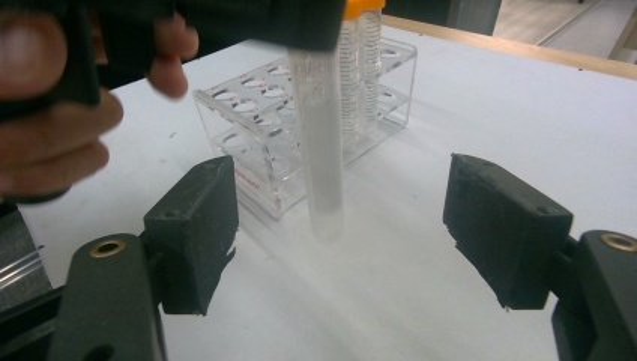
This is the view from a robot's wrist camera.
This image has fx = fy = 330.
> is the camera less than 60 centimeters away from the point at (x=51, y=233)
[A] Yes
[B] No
A
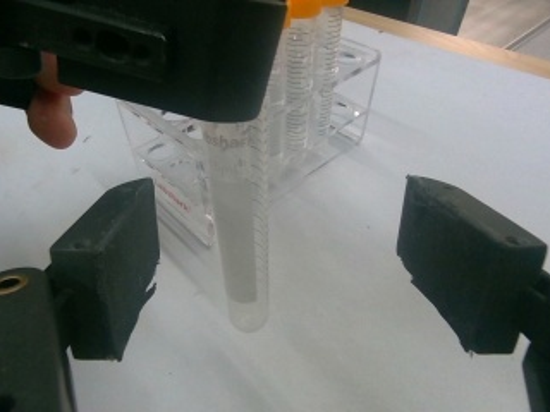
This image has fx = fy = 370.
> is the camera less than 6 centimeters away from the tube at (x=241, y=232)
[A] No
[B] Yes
A
